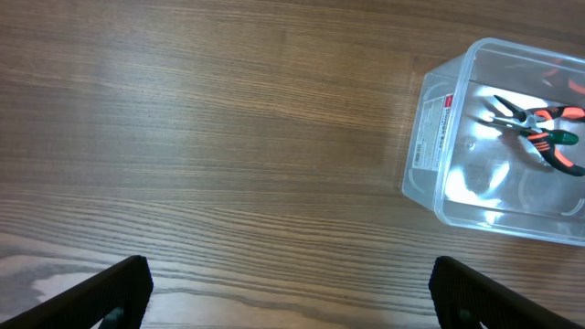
[request] can u tell if the pliers is left or right of gripper
Options: right | left
[reply] right
[request] Which of the white label or the container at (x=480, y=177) is nearest the gripper's fingertips?
Options: the container | the white label
[reply] the white label
[request] how far in front of the tool tip is the pliers, along the approach
Options: 11.5 inches | 5.4 inches
[reply] 11.5 inches
